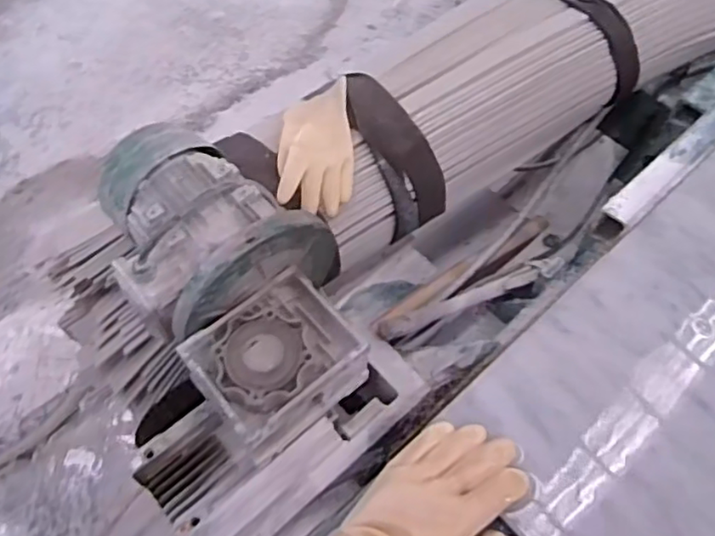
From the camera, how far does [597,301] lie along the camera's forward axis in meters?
0.698

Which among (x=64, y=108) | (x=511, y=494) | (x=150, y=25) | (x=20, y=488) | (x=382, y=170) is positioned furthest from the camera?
(x=150, y=25)

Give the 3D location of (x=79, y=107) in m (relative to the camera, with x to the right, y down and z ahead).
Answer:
(-0.853, -0.493, 1.907)

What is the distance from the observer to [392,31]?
2.065 metres

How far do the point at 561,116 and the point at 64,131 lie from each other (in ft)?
4.856

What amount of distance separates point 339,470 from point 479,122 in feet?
1.800

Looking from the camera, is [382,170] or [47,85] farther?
[47,85]

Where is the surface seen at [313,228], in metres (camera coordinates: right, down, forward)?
(-0.046, -0.042, 0.657)

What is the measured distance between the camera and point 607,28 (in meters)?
0.947

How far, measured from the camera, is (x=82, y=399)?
1.410m

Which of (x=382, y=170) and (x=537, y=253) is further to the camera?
(x=537, y=253)

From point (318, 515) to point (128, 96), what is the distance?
162.8 cm

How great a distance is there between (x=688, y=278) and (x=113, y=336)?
2.377 feet

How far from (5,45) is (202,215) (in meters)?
1.806

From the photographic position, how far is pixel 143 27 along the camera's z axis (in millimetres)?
2086

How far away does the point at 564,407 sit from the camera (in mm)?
635

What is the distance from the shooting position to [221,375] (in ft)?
1.960

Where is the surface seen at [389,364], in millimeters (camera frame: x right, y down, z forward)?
(36, 106, 712)

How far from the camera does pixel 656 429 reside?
625 mm

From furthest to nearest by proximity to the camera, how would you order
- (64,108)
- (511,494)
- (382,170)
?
(64,108), (382,170), (511,494)

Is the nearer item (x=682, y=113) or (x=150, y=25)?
(x=682, y=113)

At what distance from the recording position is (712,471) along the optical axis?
609 millimetres

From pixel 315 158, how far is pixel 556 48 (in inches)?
15.99
